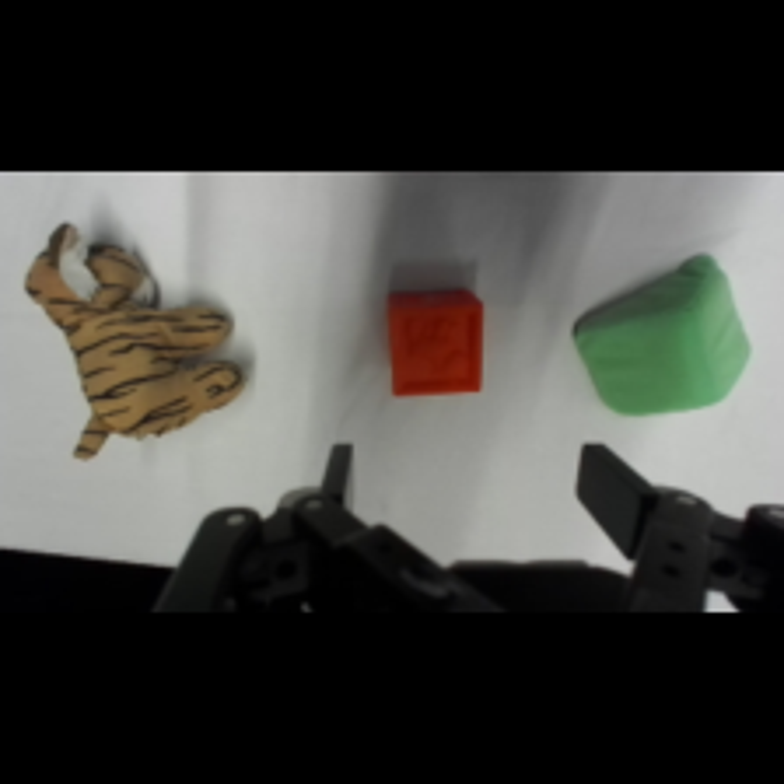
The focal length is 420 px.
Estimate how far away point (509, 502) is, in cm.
36.3
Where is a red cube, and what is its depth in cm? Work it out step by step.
Pixel: (435, 341)
Edges: (390, 343), (481, 343)
Size in the image = 481 - 390 = 91 px
Physical size ~ 5.6 cm
Distance from the camera = focal length * physical size / size in the image = 420 * 5.6 / 91 = 25.8 cm
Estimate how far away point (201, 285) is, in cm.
30.0
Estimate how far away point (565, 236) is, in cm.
28.4
